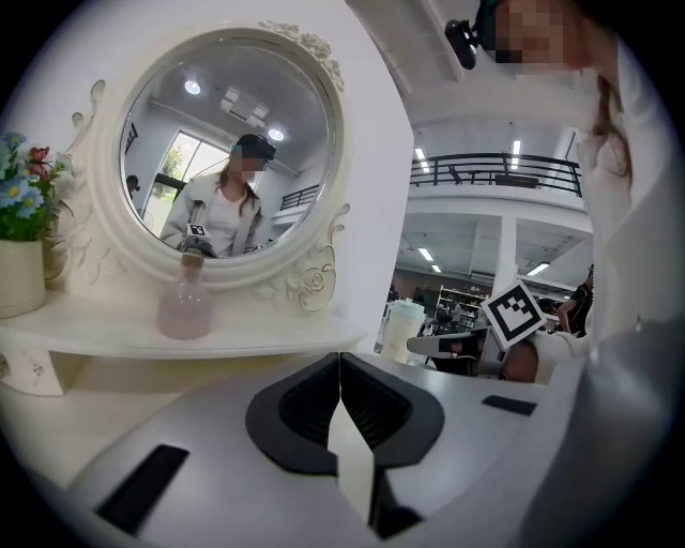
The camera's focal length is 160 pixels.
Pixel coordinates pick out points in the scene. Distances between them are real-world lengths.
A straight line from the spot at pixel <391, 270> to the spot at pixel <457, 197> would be 231.2 centimeters long.
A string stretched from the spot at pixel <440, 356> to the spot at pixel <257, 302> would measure 32.7 centimeters.
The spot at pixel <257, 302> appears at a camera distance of 29.7 centimeters.
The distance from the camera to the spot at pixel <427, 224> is 288.8 centimeters.
